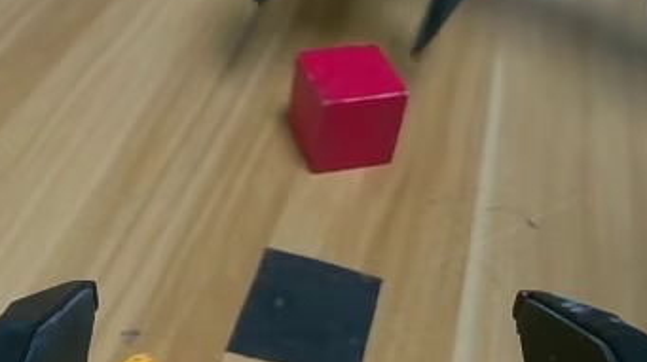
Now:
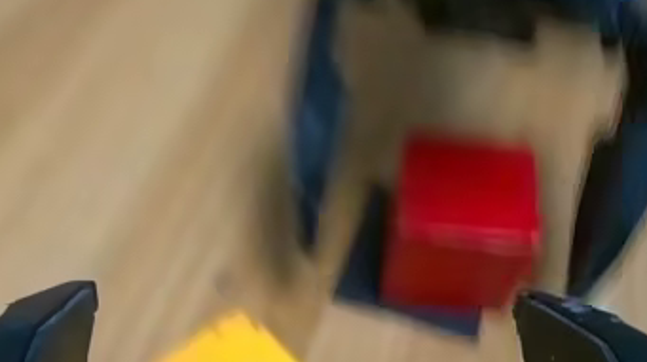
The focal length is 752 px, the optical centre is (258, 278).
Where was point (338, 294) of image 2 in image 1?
[233, 348]
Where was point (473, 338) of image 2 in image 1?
out of view
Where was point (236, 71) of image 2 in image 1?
[146, 146]
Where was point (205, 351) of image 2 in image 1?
out of view
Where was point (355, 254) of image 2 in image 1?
[251, 307]
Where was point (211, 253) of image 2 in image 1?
[121, 307]
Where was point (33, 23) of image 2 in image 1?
out of view
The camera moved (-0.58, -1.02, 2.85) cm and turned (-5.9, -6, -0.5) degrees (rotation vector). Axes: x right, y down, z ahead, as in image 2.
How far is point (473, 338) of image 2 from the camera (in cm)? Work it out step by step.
In image 1: out of view, so can't triangulate
Estimated depth ≈ 23.2 cm
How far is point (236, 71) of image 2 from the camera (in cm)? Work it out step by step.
In image 1: (146, 146)
Lens distortion: small
With the camera's turn undone = (146, 146) rotated by (5.9, 6, 0.5) degrees = (225, 65)
Disparity in x = 225 - 236 = -11 px
Pixels from centre = 225 - 258 = -33 px
Depth = (focal length · move right - pixels from centre · move ahead) / disparity = (752 · (-0.58) - (-33) · 2.85) / (-11) = (-436.16 - (-94.05)) / (-11) = -342.11 / (-11) = 31.1 cm
